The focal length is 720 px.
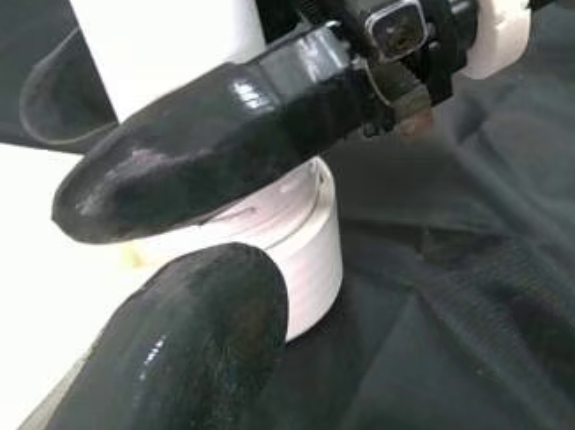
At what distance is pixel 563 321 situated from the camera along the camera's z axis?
176 millimetres

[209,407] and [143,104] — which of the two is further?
[143,104]

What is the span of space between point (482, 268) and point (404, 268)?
22 mm

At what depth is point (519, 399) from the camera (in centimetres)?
16.6

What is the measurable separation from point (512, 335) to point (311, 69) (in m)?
0.087

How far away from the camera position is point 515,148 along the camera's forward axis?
228 mm

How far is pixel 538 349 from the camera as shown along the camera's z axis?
0.172m

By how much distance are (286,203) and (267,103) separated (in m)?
0.033

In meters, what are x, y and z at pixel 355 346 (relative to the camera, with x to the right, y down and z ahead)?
(0.018, 0.034, 0.182)

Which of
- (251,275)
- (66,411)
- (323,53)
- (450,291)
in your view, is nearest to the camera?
(66,411)

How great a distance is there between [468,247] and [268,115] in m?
0.085

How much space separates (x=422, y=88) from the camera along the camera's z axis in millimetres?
154

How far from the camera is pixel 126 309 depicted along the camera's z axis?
0.257ft

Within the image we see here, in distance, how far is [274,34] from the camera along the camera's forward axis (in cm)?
17.9

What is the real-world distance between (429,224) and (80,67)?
0.105 metres

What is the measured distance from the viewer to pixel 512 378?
17.0cm

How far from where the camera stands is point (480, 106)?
0.804 ft

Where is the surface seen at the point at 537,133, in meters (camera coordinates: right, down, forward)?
(0.085, -0.028, 0.233)

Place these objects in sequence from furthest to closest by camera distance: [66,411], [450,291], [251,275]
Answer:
[450,291] → [251,275] → [66,411]

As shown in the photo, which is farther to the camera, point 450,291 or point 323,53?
point 450,291

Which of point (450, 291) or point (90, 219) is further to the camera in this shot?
point (450, 291)

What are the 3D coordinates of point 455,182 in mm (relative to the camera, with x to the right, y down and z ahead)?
(53, -10, 220)
